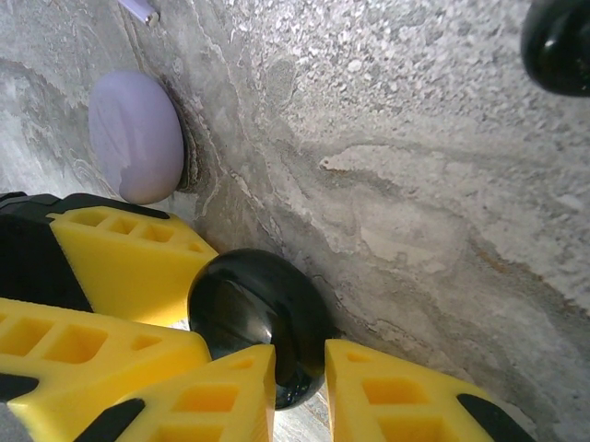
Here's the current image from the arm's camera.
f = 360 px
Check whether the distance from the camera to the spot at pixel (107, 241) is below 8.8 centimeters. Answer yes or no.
No
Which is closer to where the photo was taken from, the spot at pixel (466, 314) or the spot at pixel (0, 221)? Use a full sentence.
Between the spot at pixel (466, 314) and the spot at pixel (0, 221), the one that comes first in depth is the spot at pixel (466, 314).
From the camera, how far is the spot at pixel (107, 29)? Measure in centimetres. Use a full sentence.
The z-distance from the camera to the spot at pixel (107, 29) is 15.3 centimeters.
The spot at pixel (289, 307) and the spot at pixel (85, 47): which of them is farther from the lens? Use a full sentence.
For the spot at pixel (289, 307) versus the spot at pixel (85, 47), the deeper object is the spot at pixel (85, 47).
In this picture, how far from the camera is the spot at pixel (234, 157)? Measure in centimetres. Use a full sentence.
The spot at pixel (234, 157) sits 11.5 centimeters from the camera.
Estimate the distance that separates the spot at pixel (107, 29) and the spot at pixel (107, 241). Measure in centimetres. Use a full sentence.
The distance from the spot at pixel (107, 29) to the spot at pixel (107, 241) is 9.7 centimeters.
